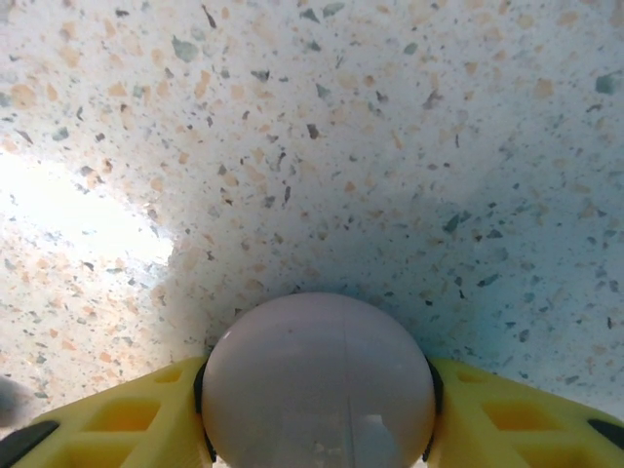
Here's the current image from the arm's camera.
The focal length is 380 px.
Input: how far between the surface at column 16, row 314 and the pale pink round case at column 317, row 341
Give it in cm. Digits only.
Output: 7.3
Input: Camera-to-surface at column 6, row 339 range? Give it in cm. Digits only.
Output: 9.2
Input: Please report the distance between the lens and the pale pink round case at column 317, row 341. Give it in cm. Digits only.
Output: 7.2
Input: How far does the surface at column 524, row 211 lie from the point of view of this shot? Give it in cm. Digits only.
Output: 7.8
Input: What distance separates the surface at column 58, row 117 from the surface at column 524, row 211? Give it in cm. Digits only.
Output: 9.5
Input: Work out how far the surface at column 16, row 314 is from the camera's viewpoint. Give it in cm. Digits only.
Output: 8.9
